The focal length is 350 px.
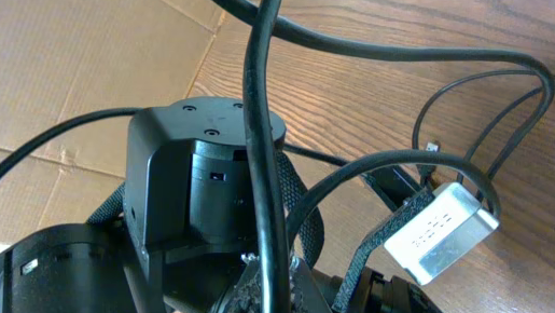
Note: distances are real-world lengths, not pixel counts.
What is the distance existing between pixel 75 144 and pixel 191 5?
0.374 metres

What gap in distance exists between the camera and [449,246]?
0.145 m

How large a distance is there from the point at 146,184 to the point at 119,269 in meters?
0.064

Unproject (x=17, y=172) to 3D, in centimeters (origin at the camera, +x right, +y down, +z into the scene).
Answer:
(-50.8, 3.0, 66.5)

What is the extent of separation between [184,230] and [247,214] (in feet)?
0.096

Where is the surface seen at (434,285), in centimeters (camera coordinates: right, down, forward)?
(14.8, 12.2, 32.8)

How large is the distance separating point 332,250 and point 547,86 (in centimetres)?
26.4

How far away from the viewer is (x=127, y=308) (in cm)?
15.3

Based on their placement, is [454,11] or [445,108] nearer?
[445,108]

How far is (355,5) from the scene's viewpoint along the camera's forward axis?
19.82 inches

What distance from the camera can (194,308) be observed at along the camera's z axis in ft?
0.567

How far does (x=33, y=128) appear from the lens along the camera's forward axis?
0.653m

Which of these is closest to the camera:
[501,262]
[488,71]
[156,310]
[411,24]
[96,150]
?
[156,310]

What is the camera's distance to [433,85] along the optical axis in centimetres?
38.7

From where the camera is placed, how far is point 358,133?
1.439 ft

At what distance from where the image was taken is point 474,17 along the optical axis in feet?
1.232

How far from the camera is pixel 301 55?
554mm

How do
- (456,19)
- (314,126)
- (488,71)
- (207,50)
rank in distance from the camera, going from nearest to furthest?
(488,71)
(456,19)
(314,126)
(207,50)

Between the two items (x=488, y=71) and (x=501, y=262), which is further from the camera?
(x=488, y=71)

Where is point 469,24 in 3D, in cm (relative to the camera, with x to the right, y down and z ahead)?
(20.4, -14.0, 37.7)

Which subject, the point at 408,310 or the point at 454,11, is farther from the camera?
the point at 454,11

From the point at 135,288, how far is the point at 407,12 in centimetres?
43.0

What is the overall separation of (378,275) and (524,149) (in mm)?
204
